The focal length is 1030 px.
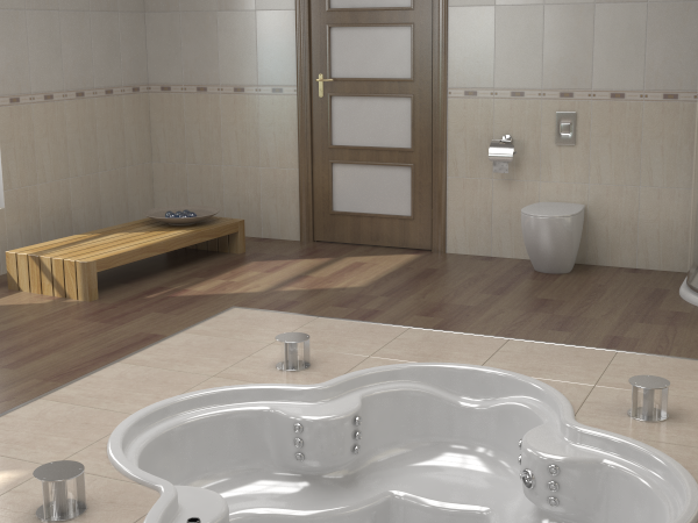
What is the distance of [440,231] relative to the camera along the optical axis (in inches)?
263

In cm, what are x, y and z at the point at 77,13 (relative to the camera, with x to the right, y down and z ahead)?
(-176, -161, 667)

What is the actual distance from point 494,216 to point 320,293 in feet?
4.69

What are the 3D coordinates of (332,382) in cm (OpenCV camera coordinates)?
(-7, 49, 421)

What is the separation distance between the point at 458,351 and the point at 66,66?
3.46 m

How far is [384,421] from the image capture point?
4360mm

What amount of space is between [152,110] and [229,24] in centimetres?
90

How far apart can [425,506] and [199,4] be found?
14.1 feet

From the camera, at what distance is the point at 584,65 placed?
6.10m

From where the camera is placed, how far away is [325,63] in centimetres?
683

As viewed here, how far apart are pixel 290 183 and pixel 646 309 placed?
9.05ft

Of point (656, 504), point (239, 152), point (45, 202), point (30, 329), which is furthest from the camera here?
point (239, 152)

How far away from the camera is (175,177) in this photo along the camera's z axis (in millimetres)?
7495

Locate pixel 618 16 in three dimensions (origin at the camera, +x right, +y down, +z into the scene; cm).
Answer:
(157, -143, 596)

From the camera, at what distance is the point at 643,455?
11.5ft

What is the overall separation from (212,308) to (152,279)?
80 cm

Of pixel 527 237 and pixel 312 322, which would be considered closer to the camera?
pixel 312 322

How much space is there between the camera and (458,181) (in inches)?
259

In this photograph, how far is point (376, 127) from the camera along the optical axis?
22.3 ft

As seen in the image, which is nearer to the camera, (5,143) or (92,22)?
(5,143)

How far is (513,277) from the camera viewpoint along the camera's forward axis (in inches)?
238

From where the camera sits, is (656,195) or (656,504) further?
(656,195)

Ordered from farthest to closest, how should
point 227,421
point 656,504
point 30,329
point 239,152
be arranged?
point 239,152, point 30,329, point 227,421, point 656,504
